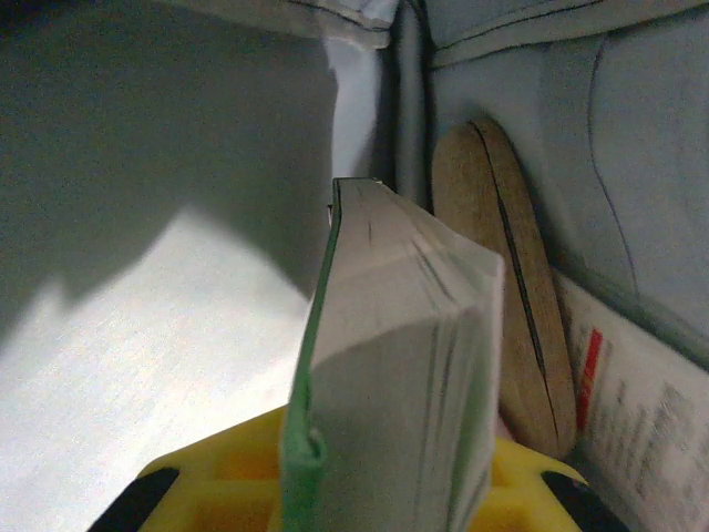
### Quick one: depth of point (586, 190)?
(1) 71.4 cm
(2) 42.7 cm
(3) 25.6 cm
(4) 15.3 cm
(4)

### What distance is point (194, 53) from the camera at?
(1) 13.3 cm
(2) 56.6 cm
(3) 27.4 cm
(1)

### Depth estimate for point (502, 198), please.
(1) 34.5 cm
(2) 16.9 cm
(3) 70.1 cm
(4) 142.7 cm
(2)

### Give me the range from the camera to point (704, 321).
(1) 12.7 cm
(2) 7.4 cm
(1)

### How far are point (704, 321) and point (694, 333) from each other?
0.6 cm

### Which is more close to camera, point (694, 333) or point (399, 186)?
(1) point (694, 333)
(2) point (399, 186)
(1)

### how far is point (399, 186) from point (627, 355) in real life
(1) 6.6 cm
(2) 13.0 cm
(2)

